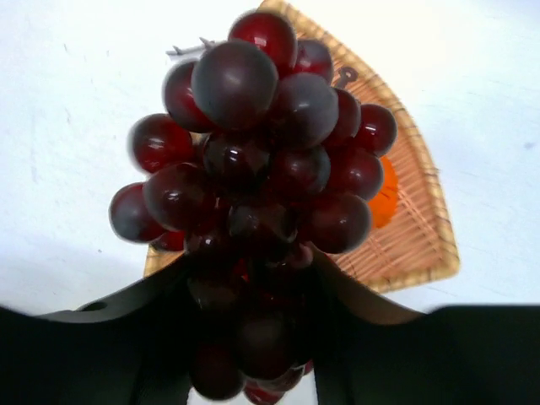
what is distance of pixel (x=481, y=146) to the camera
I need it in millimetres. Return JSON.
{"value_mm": 257}

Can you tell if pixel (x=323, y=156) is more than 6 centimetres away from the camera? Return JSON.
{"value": true}

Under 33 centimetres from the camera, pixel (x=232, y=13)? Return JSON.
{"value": true}

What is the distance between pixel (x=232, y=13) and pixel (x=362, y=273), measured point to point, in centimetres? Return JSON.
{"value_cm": 22.2}

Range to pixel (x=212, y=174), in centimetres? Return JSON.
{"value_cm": 9.6}

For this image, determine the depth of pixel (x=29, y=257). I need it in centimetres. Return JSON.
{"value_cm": 29.7}

